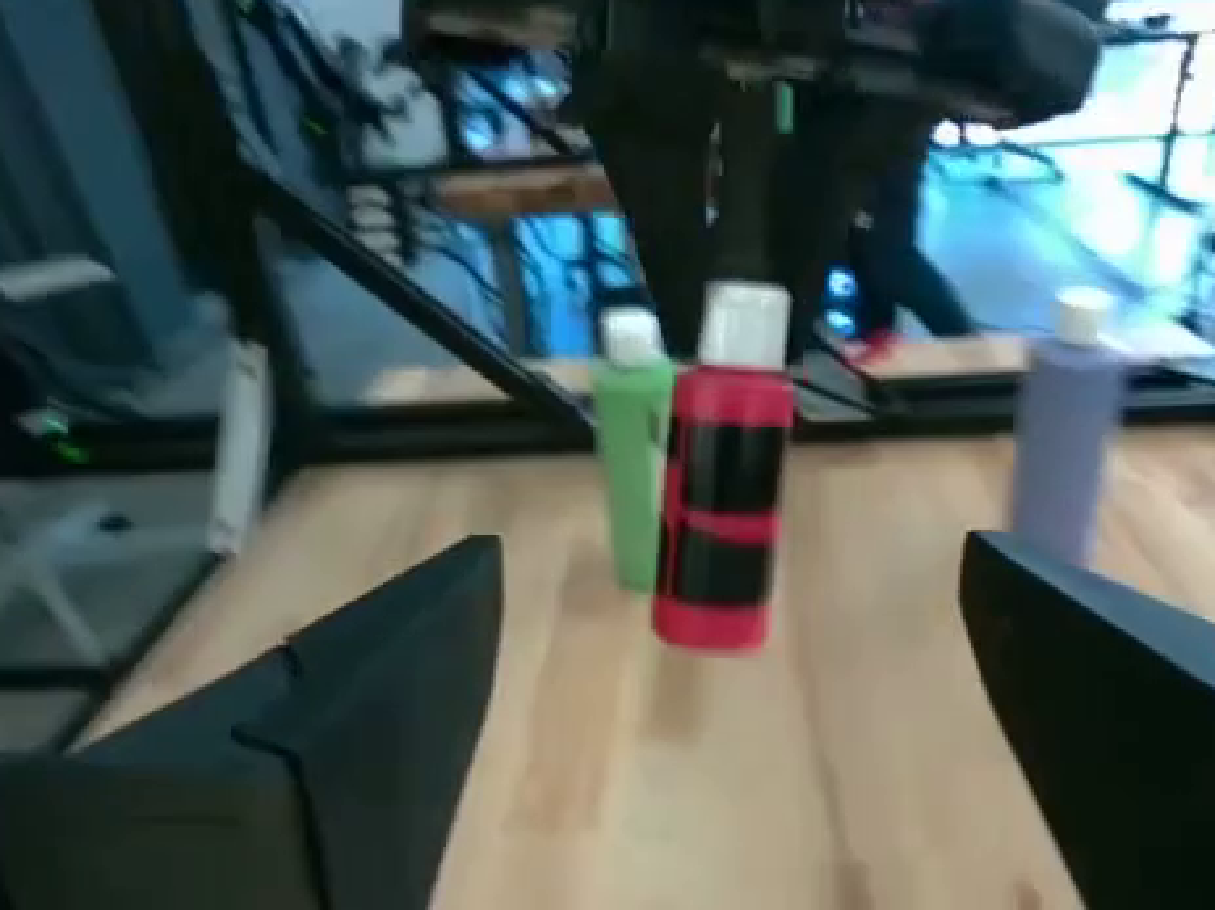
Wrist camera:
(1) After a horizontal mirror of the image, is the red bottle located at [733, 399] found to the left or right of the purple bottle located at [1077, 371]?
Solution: right
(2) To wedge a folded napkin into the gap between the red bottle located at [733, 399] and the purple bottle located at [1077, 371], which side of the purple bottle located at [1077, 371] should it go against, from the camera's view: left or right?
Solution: left
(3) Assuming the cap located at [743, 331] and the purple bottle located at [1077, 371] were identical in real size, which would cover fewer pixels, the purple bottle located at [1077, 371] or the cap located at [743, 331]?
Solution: the purple bottle
